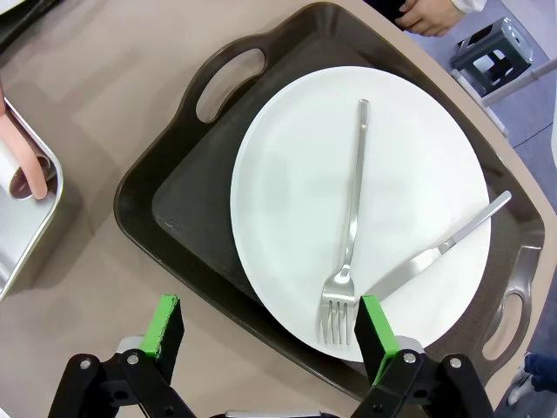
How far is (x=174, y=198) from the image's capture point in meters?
0.235

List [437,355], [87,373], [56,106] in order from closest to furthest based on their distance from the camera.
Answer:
[87,373]
[56,106]
[437,355]

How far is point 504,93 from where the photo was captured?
115.3 centimetres

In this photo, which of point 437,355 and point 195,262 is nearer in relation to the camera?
point 195,262

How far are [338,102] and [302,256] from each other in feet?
0.442

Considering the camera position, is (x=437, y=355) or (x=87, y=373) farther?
(x=437, y=355)

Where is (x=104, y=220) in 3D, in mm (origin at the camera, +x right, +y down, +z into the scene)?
(-137, 4, 222)

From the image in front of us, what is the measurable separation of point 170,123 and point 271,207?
9.9cm

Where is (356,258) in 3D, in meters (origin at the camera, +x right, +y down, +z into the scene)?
(0.062, 0.035, 0.251)

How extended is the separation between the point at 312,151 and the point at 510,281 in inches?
11.08

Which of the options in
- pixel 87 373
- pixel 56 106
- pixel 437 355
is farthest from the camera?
pixel 437 355

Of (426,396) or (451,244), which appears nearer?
(426,396)

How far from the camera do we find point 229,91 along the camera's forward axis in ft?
0.832

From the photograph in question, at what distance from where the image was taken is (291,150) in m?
0.246

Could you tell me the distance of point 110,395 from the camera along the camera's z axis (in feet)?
0.286

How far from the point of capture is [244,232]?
223mm

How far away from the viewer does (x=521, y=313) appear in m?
0.291

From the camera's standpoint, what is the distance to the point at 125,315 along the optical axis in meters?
0.217

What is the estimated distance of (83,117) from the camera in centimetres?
22.5

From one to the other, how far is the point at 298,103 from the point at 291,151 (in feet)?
0.137

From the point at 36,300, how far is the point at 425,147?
37.5cm

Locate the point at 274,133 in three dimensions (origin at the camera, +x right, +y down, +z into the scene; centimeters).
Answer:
(-0.4, -6.3, 24.0)

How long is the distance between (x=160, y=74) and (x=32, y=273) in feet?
0.653
